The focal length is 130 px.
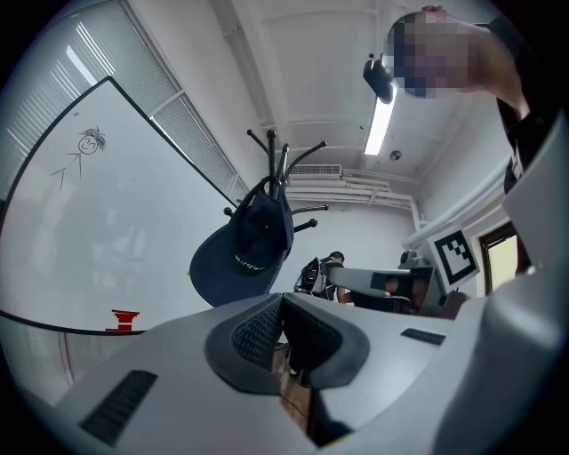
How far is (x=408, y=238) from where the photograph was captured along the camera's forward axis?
1.794 m

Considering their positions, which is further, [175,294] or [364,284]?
[175,294]

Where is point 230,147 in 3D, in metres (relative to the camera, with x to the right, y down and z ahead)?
(-0.585, -0.884, 1.310)

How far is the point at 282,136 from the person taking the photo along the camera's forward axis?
185.2 centimetres

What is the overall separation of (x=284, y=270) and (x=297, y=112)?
2327 mm

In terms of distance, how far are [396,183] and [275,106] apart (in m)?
2.338

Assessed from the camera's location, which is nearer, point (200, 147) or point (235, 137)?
point (200, 147)

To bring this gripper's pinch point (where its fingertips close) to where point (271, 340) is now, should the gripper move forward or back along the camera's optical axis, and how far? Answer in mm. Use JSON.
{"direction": "back", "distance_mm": 32}

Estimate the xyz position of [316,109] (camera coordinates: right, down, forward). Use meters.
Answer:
(0.440, -1.586, 1.438)

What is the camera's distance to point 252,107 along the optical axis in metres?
1.489

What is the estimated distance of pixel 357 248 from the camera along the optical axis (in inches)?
78.41

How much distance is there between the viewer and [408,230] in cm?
189.8

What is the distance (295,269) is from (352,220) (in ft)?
4.191

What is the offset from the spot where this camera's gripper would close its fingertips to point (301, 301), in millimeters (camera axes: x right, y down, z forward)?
(5, -3, -26)

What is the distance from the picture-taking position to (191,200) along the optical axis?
61.3cm

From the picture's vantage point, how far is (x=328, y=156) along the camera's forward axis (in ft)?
6.631

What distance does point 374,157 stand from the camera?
1.727 meters

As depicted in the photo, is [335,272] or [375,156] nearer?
[335,272]

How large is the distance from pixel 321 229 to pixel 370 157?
141.7 cm

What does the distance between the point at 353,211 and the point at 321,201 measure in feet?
1.984

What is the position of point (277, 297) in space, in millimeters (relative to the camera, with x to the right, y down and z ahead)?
(-4, 54, 96)

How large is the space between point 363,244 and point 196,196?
227.2 cm

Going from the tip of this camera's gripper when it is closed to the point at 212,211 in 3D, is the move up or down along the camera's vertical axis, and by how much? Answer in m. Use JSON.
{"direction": "up", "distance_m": 0.151}

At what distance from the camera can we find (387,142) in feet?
4.749

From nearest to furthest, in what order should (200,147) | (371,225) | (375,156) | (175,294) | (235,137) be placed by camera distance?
(175,294), (200,147), (235,137), (375,156), (371,225)

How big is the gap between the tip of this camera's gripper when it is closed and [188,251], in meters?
0.707

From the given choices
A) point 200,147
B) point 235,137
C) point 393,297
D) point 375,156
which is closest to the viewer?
point 393,297
